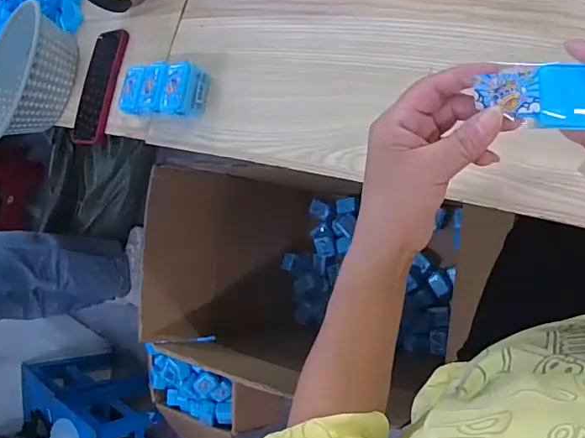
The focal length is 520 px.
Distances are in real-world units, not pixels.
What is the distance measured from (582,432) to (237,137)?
0.446m

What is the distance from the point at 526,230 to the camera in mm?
495

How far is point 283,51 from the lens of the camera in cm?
54.3

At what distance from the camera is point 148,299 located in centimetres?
100.2

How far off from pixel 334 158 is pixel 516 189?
7.05 inches

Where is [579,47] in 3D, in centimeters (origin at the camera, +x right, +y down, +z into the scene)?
(16.2, -10.6, 25.8)

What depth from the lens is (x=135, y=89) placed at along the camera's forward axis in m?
0.621

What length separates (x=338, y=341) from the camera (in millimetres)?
366

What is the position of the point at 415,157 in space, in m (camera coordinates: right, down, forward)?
(0.074, -0.038, 0.306)

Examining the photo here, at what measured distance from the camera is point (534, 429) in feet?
0.825

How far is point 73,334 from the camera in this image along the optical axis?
1794mm

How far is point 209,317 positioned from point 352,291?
2.787 feet

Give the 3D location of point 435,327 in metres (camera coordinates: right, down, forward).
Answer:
(0.306, 0.240, 1.079)

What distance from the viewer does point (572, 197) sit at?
1.230 ft

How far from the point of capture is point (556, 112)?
11.32 inches
